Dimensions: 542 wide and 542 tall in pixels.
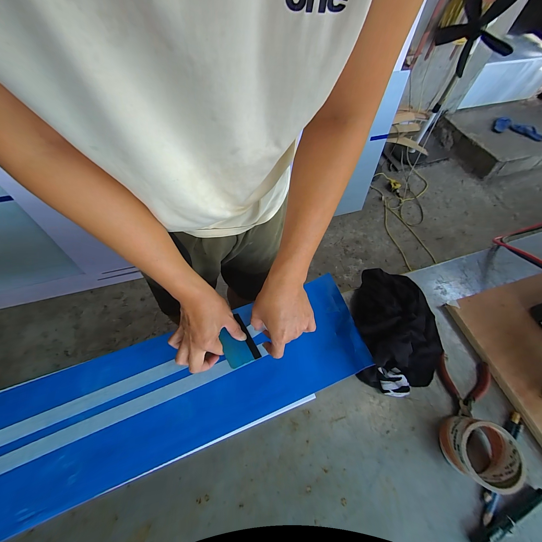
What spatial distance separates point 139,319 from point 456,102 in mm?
2760

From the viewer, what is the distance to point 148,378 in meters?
0.414

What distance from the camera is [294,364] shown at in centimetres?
44.0

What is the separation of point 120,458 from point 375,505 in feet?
1.287

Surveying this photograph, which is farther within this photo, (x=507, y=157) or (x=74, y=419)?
(x=507, y=157)

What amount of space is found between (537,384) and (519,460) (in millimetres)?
154

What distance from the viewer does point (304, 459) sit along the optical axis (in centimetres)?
37.2

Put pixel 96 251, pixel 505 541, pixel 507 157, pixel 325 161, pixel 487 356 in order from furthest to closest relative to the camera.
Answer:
pixel 507 157 → pixel 96 251 → pixel 487 356 → pixel 505 541 → pixel 325 161

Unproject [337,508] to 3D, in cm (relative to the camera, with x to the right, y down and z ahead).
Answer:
(9.8, 35.0, 34.4)

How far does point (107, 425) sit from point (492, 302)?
783mm

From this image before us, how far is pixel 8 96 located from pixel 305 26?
0.787 feet

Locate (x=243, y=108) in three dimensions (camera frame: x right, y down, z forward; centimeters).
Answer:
(-2.5, -15.0, 21.6)

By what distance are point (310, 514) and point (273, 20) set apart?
0.563 m

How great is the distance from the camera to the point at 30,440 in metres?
0.364

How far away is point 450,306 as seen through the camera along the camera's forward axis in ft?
1.626

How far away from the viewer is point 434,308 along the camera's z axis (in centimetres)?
51.1

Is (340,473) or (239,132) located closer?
(239,132)

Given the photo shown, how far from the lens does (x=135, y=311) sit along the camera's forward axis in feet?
4.107

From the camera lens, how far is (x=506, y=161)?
1694 mm

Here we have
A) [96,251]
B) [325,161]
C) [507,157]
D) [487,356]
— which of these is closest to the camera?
[325,161]

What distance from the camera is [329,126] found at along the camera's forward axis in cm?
28.6

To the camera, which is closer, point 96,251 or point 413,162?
point 96,251

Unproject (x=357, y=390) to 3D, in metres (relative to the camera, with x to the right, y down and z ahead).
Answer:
(0.157, 0.216, 0.422)
